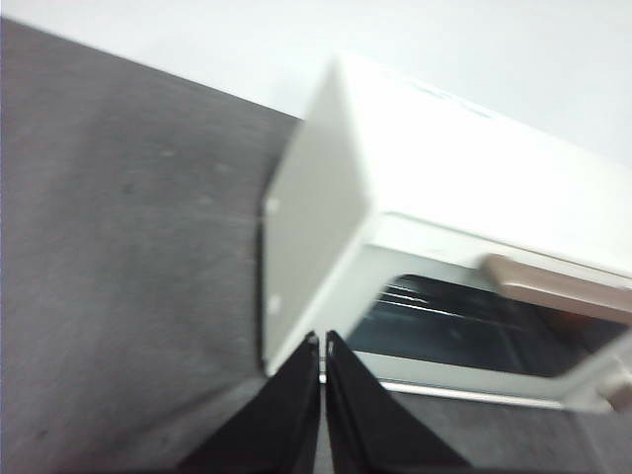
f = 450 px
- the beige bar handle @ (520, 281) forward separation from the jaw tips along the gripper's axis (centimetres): 12.2
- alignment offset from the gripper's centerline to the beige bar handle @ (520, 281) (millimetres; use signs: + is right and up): [+109, -40]
